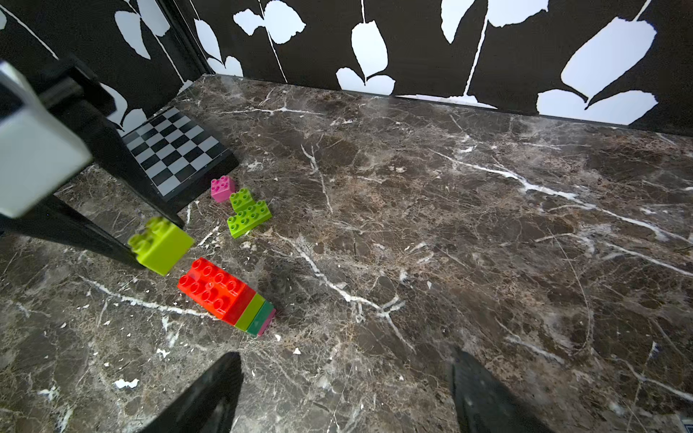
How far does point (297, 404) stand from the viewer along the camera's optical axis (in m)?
0.240

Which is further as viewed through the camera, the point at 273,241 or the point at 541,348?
the point at 273,241

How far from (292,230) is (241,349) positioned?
0.152 metres

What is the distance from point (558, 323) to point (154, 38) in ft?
3.119

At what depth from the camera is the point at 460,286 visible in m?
0.275

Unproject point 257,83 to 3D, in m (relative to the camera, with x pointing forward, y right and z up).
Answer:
(0.616, -0.220, 0.329)

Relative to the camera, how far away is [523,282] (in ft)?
0.871

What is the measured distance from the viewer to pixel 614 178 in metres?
0.314

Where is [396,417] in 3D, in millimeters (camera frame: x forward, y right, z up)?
(223, 48, -167)

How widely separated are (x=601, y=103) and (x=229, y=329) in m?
0.617

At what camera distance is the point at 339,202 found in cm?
36.7

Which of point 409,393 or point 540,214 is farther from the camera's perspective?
point 540,214

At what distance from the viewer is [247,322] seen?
22.8cm

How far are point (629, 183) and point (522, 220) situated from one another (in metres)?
0.146

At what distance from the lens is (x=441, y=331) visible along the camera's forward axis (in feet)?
0.832

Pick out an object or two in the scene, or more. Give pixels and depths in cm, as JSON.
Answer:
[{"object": "longer green brick", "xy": [249, 220], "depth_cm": 36.7}, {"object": "black-and-grey checkered board", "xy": [175, 150], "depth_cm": 46.3}, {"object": "small green brick", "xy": [242, 199], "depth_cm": 37.4}]

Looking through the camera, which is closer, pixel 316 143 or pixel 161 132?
pixel 316 143

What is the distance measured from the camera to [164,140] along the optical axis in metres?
0.489
